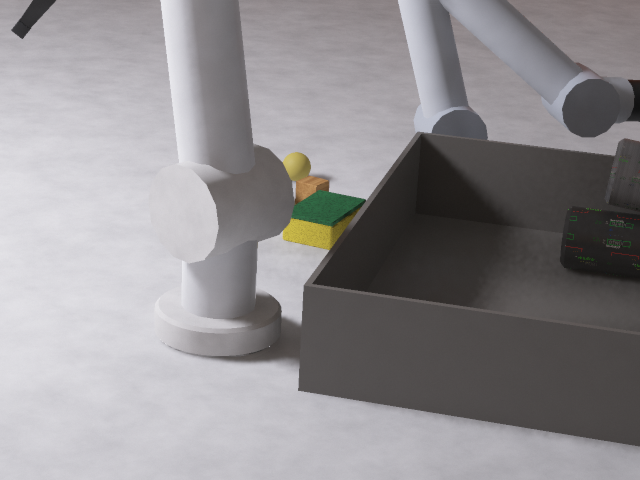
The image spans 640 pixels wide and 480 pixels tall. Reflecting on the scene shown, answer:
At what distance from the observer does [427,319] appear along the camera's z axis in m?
1.55

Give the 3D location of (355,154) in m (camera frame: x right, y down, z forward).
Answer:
(0.056, -0.134, 2.412)

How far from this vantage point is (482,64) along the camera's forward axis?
300.9cm

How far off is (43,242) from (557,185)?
2.272 ft

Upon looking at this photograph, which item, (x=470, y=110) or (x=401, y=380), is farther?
(x=470, y=110)

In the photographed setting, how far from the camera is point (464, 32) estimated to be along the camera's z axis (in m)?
3.27

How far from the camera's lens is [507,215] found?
212.3 cm

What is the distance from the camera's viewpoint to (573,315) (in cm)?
184.2

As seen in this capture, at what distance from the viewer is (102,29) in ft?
10.23

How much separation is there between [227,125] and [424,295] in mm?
380

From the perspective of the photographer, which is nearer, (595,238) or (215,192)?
(215,192)

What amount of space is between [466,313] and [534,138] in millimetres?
1055

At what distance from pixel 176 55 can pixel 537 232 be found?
2.249 feet

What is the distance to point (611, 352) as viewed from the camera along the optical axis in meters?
1.52

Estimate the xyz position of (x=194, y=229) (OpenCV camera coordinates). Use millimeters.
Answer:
(-134, -11, 1645)

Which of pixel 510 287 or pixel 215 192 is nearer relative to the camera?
pixel 215 192

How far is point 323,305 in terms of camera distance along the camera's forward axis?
157.9 centimetres
